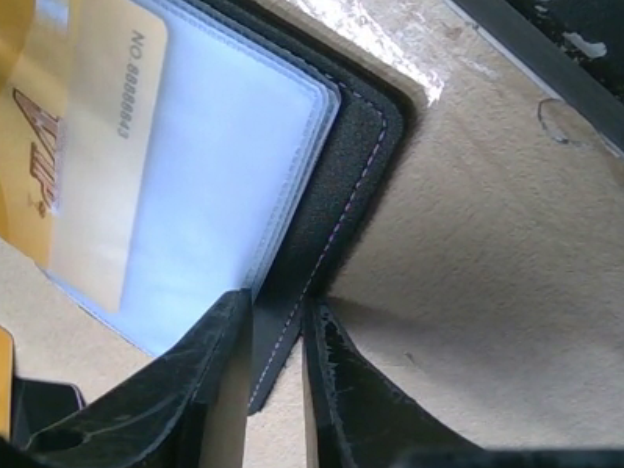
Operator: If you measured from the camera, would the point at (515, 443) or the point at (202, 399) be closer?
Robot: The point at (202, 399) is nearer the lens.
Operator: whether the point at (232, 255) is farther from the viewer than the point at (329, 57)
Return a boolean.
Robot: True
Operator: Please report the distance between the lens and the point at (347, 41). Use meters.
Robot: It's about 0.116 m away.
